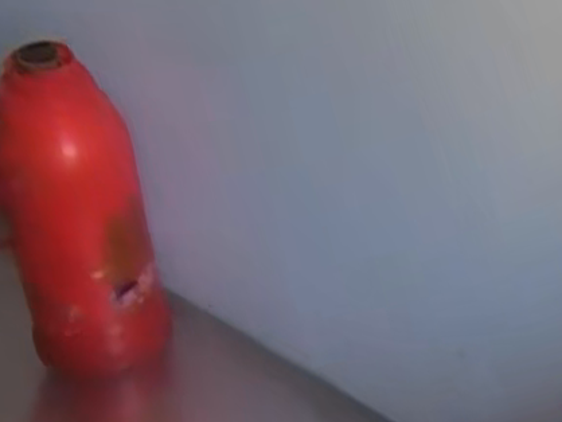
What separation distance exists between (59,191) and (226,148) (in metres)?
0.197

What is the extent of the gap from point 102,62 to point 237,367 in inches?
15.04

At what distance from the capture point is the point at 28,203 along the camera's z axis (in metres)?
1.013

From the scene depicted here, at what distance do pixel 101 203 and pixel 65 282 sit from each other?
0.104 meters

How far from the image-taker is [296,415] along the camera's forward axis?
108.1 cm

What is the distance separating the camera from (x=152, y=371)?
1.102 meters

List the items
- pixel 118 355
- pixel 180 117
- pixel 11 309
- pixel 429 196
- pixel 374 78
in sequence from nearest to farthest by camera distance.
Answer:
pixel 374 78, pixel 429 196, pixel 180 117, pixel 118 355, pixel 11 309

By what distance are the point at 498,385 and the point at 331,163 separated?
0.373m

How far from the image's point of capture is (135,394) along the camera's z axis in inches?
43.50

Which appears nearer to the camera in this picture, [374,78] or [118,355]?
[374,78]

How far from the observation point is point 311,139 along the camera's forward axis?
2.638ft

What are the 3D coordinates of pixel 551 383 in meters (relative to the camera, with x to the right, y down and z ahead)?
(0.295, 0.188, 1.017)

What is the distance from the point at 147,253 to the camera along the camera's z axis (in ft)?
3.488

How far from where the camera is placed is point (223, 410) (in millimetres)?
1093

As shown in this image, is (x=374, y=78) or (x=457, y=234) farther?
(x=457, y=234)

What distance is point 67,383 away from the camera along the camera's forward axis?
44.68 inches

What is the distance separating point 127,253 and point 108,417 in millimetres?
212

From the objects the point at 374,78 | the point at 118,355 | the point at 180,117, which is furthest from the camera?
the point at 118,355

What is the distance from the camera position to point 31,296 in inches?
41.68

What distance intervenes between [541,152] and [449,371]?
38.3 cm

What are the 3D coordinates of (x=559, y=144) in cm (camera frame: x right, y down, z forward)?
(21.7, -5.2, 73.6)

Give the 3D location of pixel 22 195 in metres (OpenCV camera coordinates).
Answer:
(-0.274, -0.016, 1.012)
